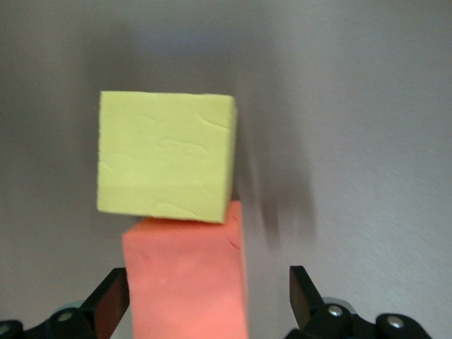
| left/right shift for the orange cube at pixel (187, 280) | left: 0.01 metres |
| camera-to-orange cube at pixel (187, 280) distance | 0.13 metres |
